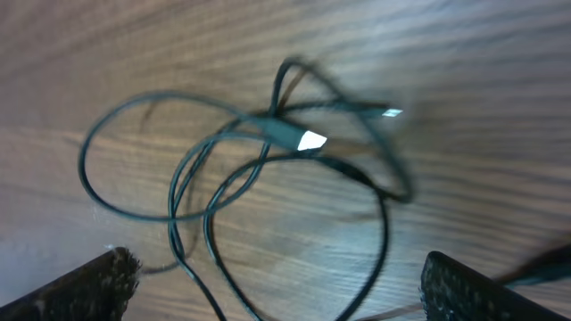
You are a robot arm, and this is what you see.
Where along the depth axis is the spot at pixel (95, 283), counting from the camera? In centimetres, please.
7.5 centimetres
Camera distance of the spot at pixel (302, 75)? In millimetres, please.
175 millimetres
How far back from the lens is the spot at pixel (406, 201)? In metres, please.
0.172 metres
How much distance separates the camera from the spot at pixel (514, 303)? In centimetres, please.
6.1 centimetres
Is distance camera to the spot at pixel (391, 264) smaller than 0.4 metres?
yes
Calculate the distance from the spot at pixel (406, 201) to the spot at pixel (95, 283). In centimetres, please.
15.7 centimetres
